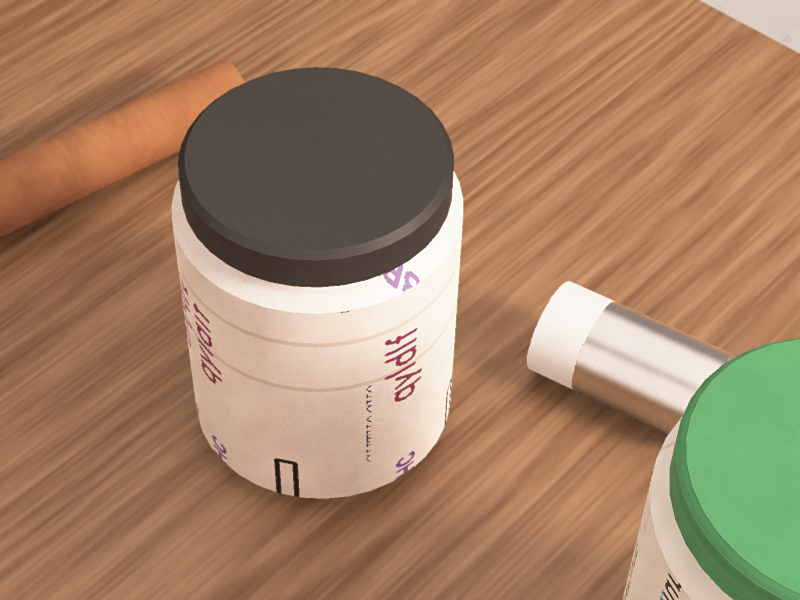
Query: Range to the battery seen at x=620, y=356 (mm)?
Result: The depth is 519 millimetres.
Query: how far apart the jar seen at x=319, y=278 and the battery seen at x=620, y=356
I need it in mm.
Result: I'd say 129 millimetres.
Query: I want to know how far the jar seen at x=319, y=278 is from the camera. I need it in mm.
Result: Looks like 435 millimetres.
